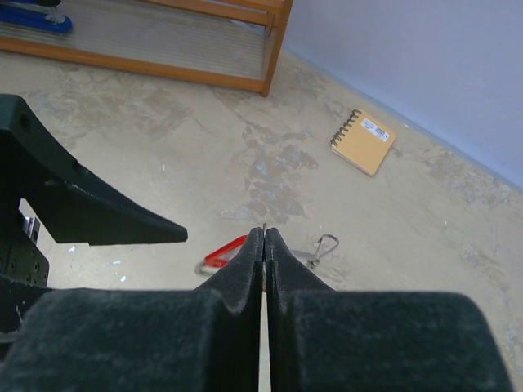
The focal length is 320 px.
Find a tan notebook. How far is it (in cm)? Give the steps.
Position in the image: (364, 140)
Opposite edges: (342, 127), (385, 154)
Size in the image = √((385 - 342)² + (154 - 127)²) = 51 px
Actual size ≈ 8.2 cm
Depth = focal length × actual size / size in the image = 320 × 8.2 / 51 = 51.5 cm
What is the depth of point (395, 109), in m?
0.593
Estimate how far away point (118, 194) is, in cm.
17.3
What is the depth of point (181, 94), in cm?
50.7
